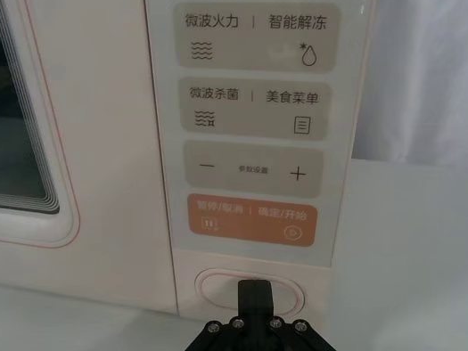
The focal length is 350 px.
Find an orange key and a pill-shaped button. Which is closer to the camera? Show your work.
Orange key: at (250, 220), depth ≈ 16.0 cm
Pill-shaped button: at (215, 289), depth ≈ 18.6 cm
Comparison: 16.0 < 18.6
Answer: orange key
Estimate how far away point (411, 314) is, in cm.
22.0
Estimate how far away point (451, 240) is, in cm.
28.3
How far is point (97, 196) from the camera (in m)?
0.173
